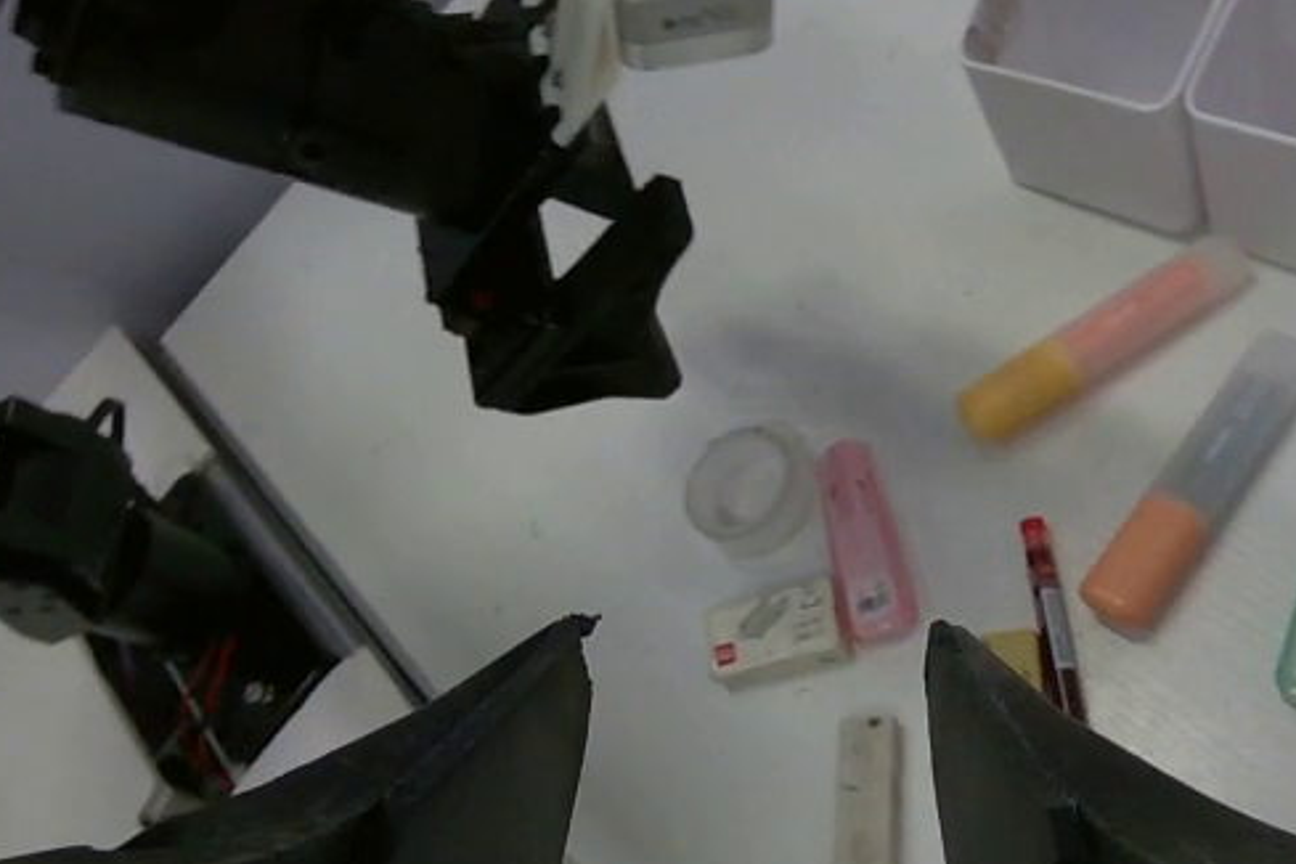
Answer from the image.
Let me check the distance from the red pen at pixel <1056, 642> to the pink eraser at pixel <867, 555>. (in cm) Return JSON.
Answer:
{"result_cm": 7.7}
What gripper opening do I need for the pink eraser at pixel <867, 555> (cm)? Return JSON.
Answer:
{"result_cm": 2.7}
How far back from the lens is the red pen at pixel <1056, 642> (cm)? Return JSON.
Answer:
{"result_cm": 35.2}
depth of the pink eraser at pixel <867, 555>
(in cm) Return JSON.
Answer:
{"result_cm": 39.0}
